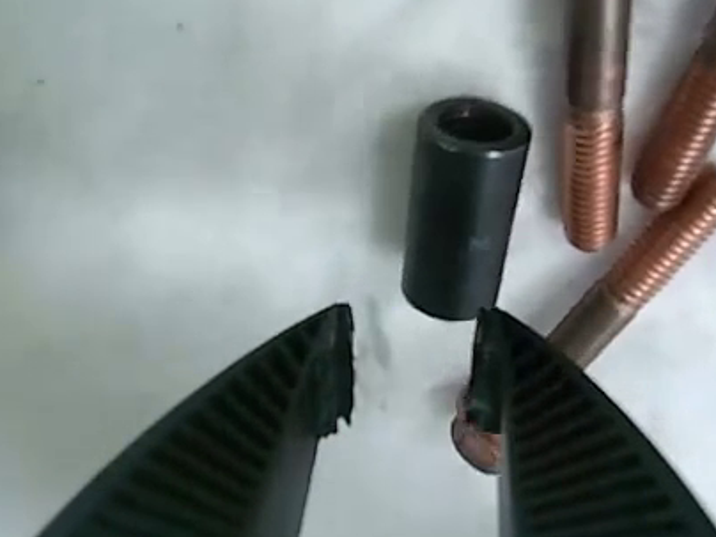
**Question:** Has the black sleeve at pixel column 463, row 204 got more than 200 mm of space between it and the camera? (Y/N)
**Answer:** N

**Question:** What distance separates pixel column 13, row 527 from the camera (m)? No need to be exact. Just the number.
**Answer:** 0.20

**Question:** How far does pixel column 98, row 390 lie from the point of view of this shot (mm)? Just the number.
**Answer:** 172

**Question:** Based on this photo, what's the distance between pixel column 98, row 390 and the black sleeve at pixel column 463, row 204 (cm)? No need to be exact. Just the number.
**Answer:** 9

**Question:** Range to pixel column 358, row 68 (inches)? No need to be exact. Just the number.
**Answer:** 5

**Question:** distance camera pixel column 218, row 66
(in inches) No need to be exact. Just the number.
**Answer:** 5

